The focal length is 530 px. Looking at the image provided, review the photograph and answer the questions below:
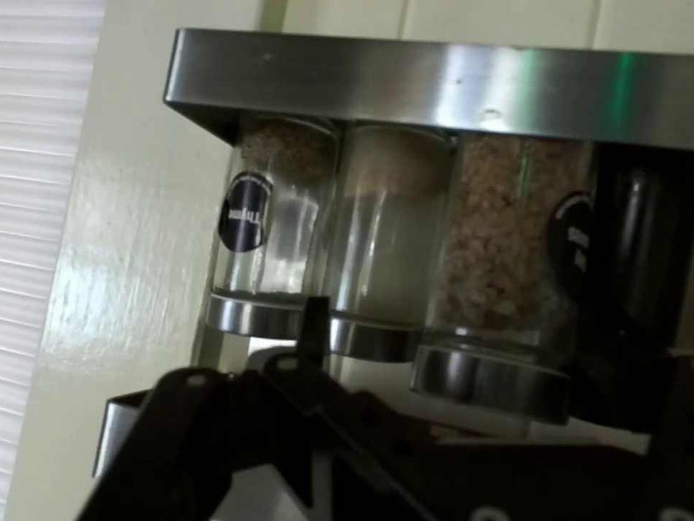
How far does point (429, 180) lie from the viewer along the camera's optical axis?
19.6 cm

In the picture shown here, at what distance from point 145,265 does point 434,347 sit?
0.539 ft

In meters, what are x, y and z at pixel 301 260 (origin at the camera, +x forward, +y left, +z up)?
(0.227, 0.019, 0.000)

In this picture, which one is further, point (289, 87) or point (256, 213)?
point (256, 213)

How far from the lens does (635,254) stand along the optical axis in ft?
0.520

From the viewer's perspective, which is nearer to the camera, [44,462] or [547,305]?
[547,305]

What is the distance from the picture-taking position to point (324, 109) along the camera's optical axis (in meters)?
0.163

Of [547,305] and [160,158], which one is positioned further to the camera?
[160,158]

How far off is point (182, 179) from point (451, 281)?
0.156m

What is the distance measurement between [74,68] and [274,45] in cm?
31.8

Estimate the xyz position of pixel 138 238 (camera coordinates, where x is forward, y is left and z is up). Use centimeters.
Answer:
(25.6, 10.0, 1.1)

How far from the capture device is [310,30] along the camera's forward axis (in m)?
0.260

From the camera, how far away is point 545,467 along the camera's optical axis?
89 mm

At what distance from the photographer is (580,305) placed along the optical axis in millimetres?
154

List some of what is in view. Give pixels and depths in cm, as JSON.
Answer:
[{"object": "flake-filled jar", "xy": [503, 238], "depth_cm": 14.5}, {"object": "shelf rail", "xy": [386, 80], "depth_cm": 15.8}]

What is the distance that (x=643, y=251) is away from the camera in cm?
15.8

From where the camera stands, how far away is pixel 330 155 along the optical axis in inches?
8.66

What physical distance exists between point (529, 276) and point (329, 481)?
0.255ft
